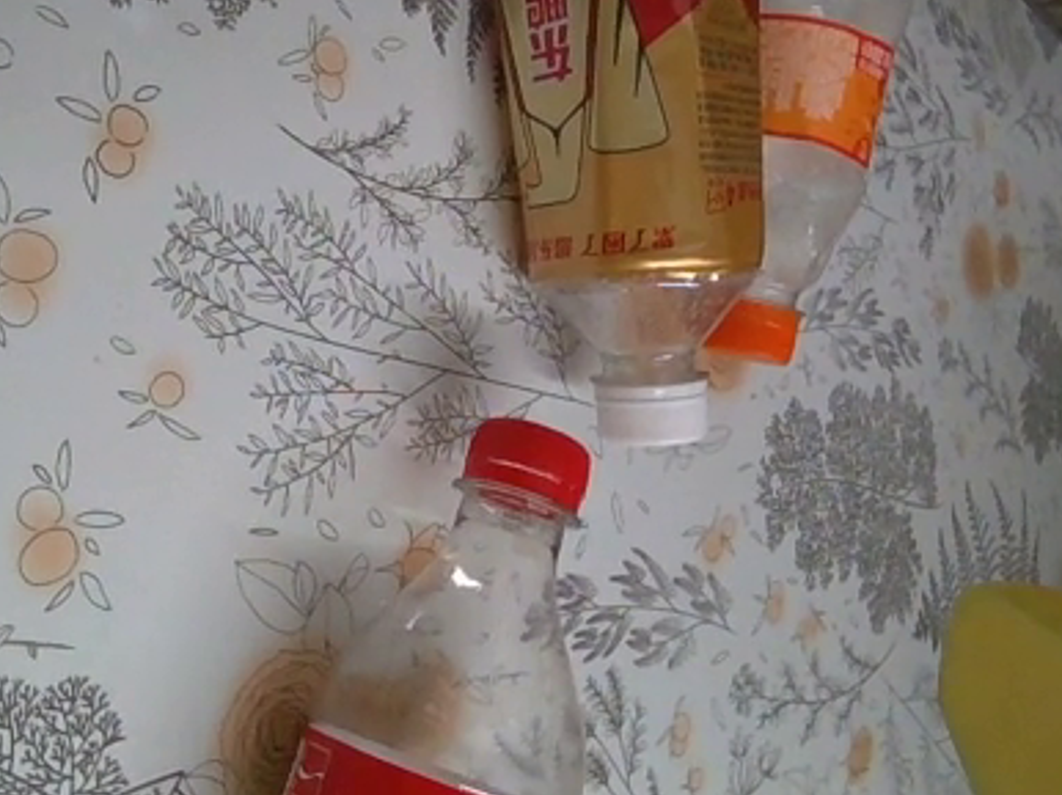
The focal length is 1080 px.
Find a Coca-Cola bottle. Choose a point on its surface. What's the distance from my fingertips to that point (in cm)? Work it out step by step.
Where the fingertips would meet: at (407, 638), depth ≈ 9.4 cm
Coca-Cola bottle: at (436, 788), depth ≈ 21.1 cm
Forward = object depth - fingertip depth = 21.1 - 9.4 = 11.7 cm
Right of the fingertips ≈ 0.8 cm
Down from the fingertips ≈ 7.3 cm
Total distance = √(forward² + right² + down²) = √(11.7² + 0.8² + 7.3²) = 13.8 cm
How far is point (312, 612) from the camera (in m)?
0.26
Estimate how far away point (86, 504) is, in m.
0.22
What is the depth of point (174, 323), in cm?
24.0
